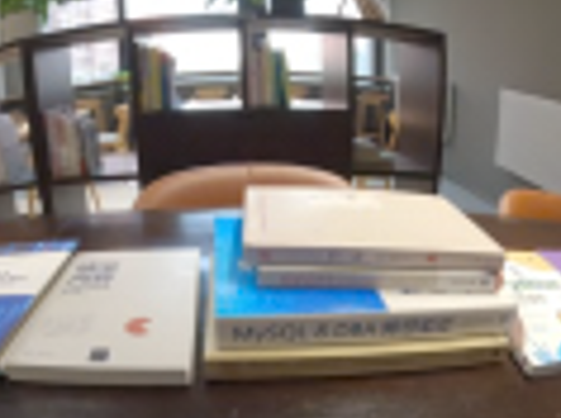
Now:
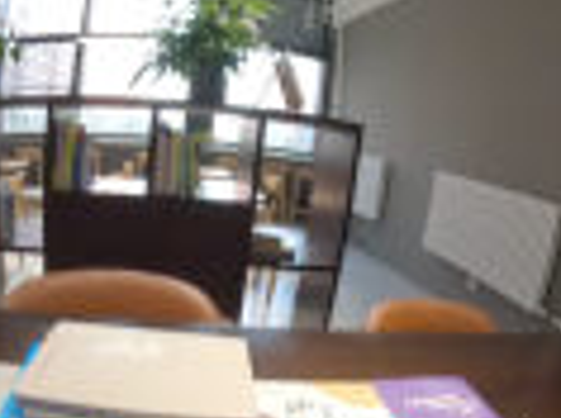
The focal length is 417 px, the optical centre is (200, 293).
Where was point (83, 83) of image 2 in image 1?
hidden
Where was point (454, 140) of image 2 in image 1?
[513, 58]
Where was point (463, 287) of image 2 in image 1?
hidden
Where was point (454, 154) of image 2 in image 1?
[515, 72]
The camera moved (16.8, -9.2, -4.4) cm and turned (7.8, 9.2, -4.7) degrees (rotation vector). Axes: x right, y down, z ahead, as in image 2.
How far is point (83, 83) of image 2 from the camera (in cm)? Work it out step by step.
In image 1: hidden, so can't triangulate
Estimated depth ≈ 552.3 cm
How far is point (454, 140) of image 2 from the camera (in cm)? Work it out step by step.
In image 1: (513, 58)
Lens distortion: too large to triangulate
Estimated depth ≈ 307.6 cm
